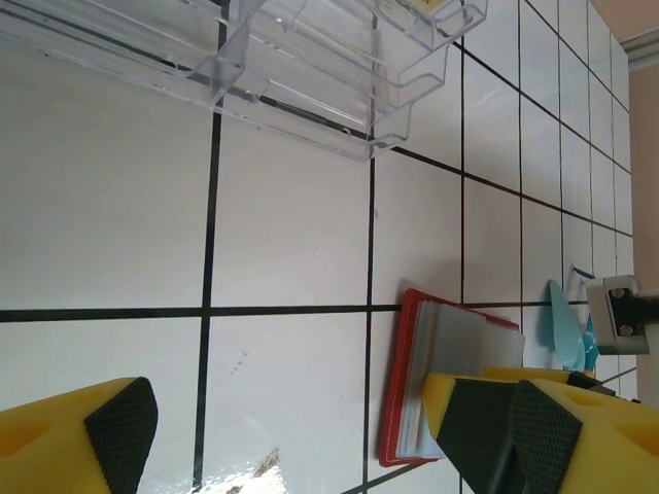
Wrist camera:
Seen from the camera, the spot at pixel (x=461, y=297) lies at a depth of 0.301 m.
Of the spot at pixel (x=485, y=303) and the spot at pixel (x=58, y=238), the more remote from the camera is the spot at pixel (x=485, y=303).
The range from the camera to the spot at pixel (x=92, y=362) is 0.143 m.
